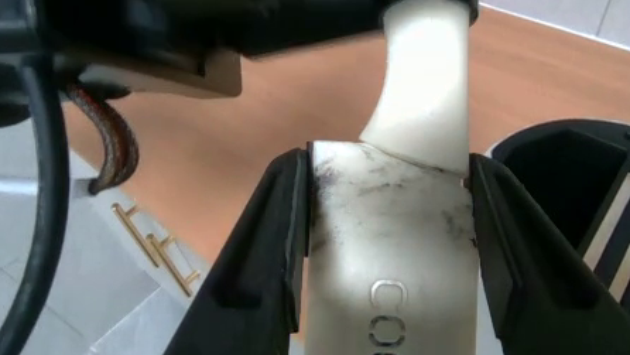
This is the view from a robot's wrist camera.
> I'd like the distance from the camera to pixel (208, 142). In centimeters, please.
about 62.2 centimeters
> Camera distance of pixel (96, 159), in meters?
about 0.616 meters
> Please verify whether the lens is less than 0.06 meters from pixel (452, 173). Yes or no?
no
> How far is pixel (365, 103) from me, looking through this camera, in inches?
about 25.1 inches
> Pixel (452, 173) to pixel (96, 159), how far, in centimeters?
about 59.3 centimeters
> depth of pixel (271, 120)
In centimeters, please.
about 63.7 centimeters
